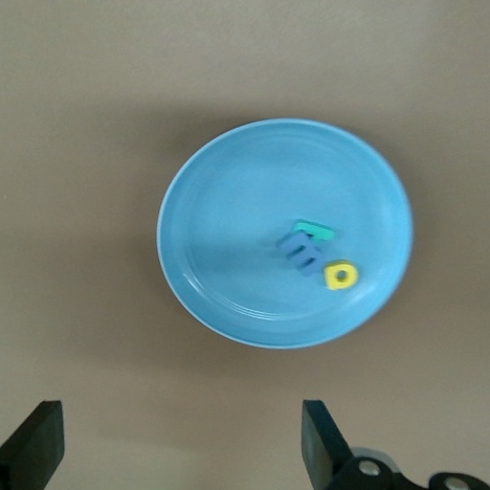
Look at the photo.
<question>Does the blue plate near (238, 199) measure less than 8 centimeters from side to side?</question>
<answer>no</answer>
